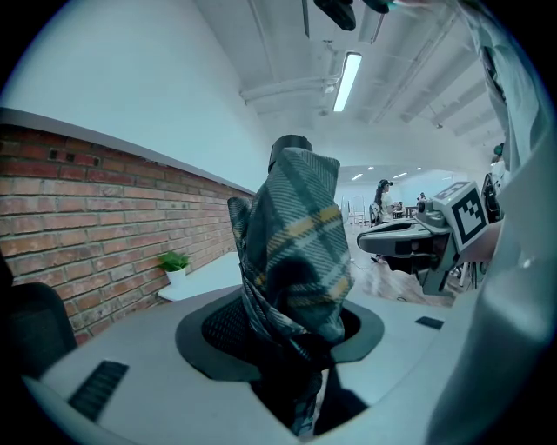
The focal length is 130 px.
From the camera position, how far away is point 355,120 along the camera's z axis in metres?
2.847

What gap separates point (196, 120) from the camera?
2.280 feet

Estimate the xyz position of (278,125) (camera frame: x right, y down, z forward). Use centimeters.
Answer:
(1.0, -259.6, 308.5)

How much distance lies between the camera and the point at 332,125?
302.5 centimetres

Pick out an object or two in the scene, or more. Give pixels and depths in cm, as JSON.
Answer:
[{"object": "umbrella", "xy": [296, 253], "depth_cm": 7.1}]

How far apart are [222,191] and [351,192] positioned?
5.254 m

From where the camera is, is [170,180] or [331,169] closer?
[331,169]

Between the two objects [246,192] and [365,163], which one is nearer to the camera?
[246,192]

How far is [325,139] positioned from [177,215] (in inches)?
150.76

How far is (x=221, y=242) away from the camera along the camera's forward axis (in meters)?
1.215

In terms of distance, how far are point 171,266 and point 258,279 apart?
2.500 ft

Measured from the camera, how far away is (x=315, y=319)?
6.8 cm

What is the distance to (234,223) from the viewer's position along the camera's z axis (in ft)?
0.358

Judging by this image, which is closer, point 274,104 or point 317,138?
point 274,104

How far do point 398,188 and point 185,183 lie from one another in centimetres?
596.6

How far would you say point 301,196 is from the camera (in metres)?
0.076

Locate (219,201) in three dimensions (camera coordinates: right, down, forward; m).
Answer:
(-0.586, -0.204, 1.240)

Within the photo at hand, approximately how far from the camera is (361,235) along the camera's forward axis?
187mm
